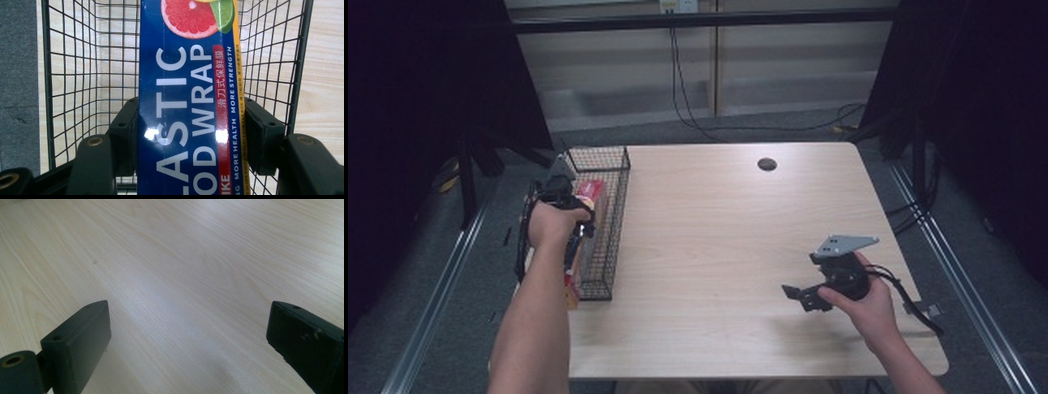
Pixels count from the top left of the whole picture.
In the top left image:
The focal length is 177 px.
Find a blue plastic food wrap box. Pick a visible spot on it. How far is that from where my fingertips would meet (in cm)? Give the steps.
Where the fingertips would meet: at (187, 109), depth ≈ 11.4 cm
Blue plastic food wrap box: at (188, 101), depth ≈ 7.1 cm
Forward = object depth - fingertip depth = 7.1 - 11.4 = -4.3 cm
Right of the fingertips ≈ -0.3 cm
Down from the fingertips ≈ -0.6 cm
Straight-line distance = √(forward² + right² + down²) = √((-4.3)² + (-0.3)² + (-0.6)²) = 4.4 cm
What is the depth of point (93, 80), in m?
0.172
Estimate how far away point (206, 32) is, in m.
0.075
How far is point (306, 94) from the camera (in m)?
0.190
